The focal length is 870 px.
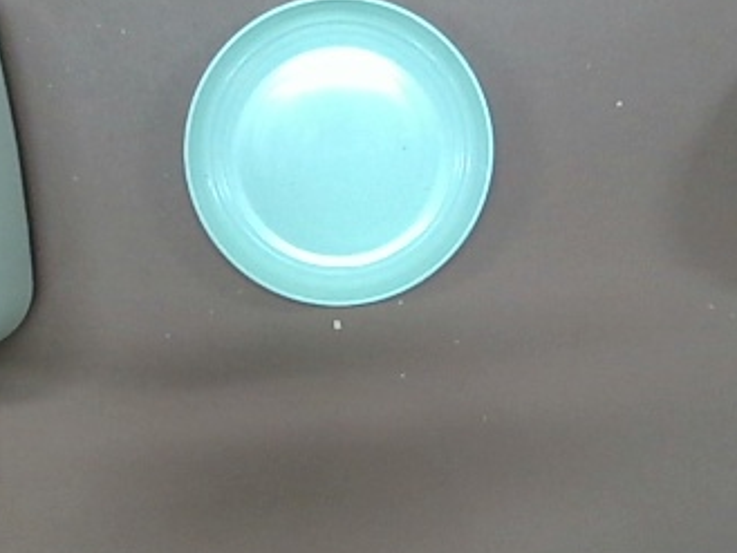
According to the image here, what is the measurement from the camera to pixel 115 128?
0.57 metres

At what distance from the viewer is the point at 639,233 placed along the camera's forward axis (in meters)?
0.60

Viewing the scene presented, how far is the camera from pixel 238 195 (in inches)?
22.53

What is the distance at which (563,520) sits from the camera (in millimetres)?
632

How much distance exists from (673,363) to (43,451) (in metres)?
0.45

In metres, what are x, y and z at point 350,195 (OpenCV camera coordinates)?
(-0.013, -0.054, 0.578)

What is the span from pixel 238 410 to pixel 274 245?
0.12 meters

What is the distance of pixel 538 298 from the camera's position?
1.983 feet

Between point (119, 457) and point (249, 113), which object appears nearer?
point (249, 113)

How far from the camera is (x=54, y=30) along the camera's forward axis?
0.56m

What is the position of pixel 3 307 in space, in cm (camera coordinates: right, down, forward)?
(-22.2, 1.9, 51.6)

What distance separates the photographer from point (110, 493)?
2.004ft

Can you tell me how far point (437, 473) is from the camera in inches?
24.45

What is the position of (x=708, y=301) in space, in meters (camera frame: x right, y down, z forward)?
(0.235, 0.017, 0.612)

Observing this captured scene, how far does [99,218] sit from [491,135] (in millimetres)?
266

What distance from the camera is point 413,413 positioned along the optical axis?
0.61 m

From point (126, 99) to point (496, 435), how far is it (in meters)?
0.34

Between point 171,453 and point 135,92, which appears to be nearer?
point 135,92

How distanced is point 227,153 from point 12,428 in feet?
0.81

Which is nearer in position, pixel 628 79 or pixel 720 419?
pixel 628 79

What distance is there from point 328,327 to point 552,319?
0.15 meters
